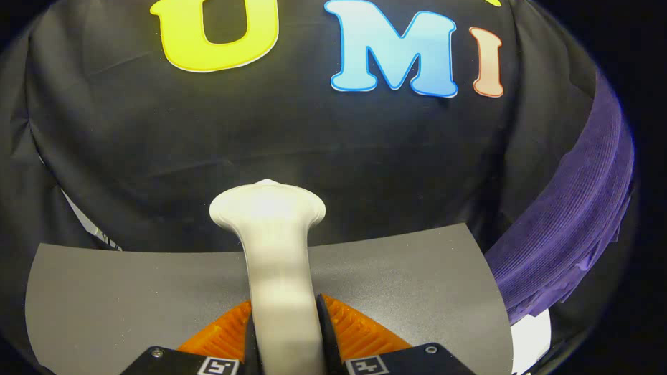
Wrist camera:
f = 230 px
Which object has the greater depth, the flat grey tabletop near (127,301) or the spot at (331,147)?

The spot at (331,147)

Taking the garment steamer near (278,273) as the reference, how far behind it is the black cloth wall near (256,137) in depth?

About 0.436 m

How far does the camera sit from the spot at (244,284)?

About 0.153 m

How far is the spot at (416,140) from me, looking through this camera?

About 0.639 m

